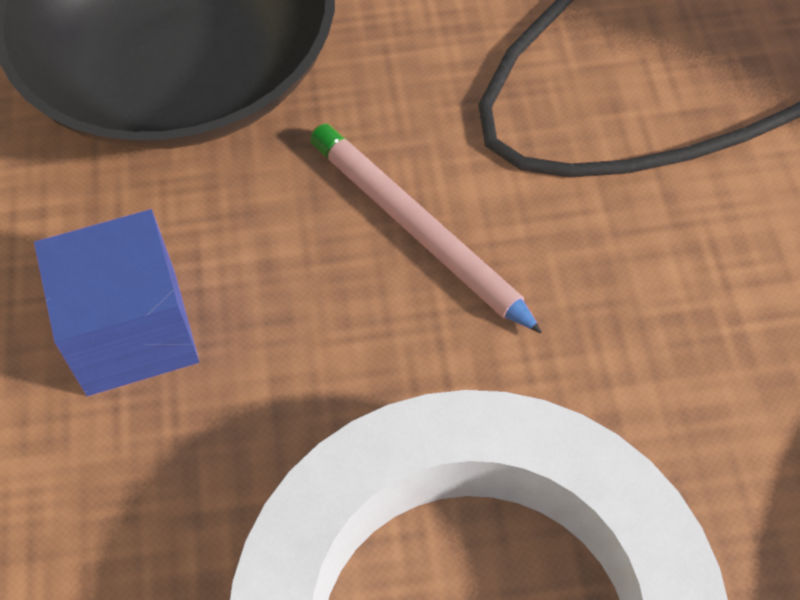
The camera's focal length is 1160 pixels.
Operator: How far into the scene is the block at (115, 303), counting from the camera? Round it.
Robot: 0.30m
Operator: How far into the scene is the pen at (423, 227), counting from the camera? Round it.
Robot: 0.34m
Operator: How far into the scene is pixel (60, 224), counting from the camera? Round it.
Robot: 0.35m
Operator: How far into the scene is pixel (638, 373), counting from the camera? Round it.
Robot: 0.32m
Operator: How far into the scene is pixel (789, 326), counting from the camera? Round it.
Robot: 0.33m
Operator: How far into the scene is pixel (603, 518), counting from the camera? Round it.
Robot: 0.27m
Operator: How far is the block at (115, 303) to the pen at (423, 227)? Round it.
Robot: 0.09m
